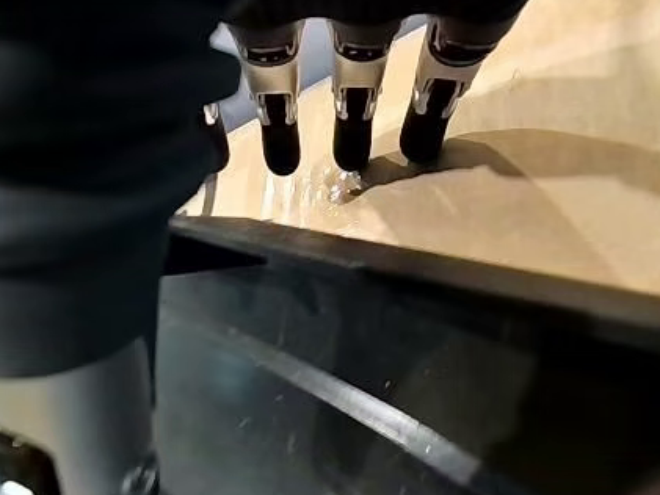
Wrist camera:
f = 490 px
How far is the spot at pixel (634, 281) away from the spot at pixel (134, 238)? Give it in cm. Approximately 12.2 centimetres.
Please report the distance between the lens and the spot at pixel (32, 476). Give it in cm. Approximately 7.5 centimetres.
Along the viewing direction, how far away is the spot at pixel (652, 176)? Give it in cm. Approximately 13.0 centimetres.
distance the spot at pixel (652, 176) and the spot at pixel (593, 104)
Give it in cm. Approximately 2.7 centimetres.
